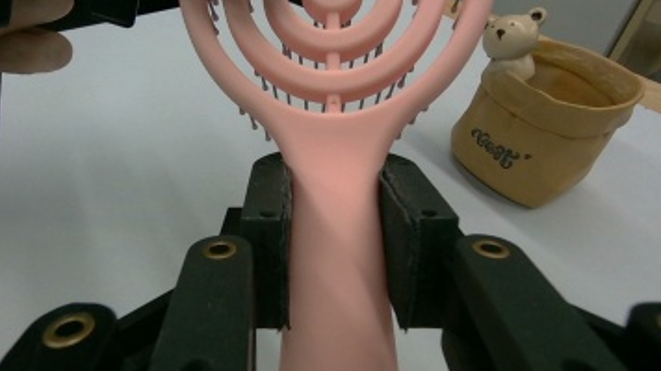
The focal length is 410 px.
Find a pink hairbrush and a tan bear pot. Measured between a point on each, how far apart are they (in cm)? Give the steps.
Pink hairbrush: at (333, 140), depth ≈ 8.0 cm
Tan bear pot: at (535, 127), depth ≈ 21.7 cm
Offset across the image ≈ 12.3 cm
Depth offset = 21.7 − 8.0 = 13.7 cm
Total distance = √(offset across the image² + depth offset²) = √(12.3² + 13.7²) = 18.4 cm
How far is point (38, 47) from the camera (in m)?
0.155
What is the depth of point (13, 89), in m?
0.352
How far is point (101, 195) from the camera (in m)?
0.260
